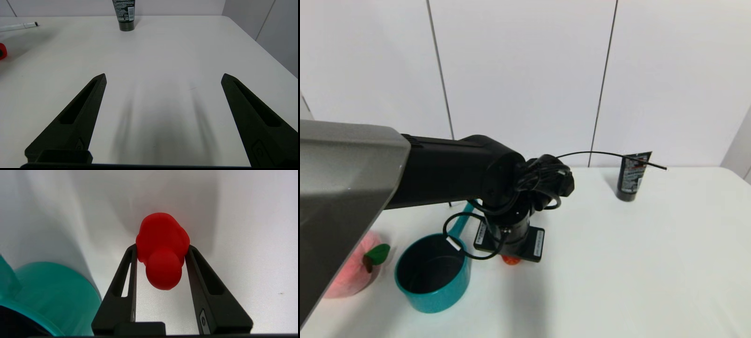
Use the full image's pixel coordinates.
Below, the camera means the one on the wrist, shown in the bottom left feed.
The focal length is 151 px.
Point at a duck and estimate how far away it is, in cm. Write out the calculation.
Location: (163, 244)
Edges: (151, 284), (170, 214)
Size in pixels = sqrt((170 - 151)^2 + (284 - 214)^2) = 73 px
Actual size ≈ 4.9 cm
Distance = focal length * actual size / size in pixels = 151 * 4.9 / 73 = 10.1 cm
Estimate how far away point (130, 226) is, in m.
0.13
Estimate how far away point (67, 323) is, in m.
0.11
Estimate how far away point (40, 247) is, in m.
0.15
